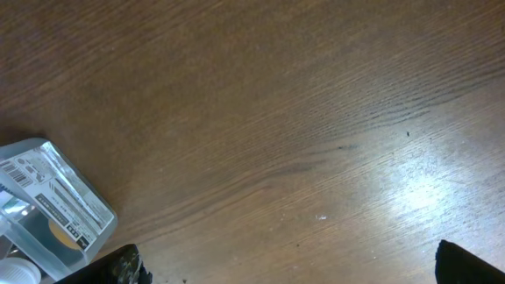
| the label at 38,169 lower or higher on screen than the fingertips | higher |
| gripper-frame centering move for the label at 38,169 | 19.6 cm left, 3.3 cm down |
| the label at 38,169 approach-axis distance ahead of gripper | 13.1 cm |
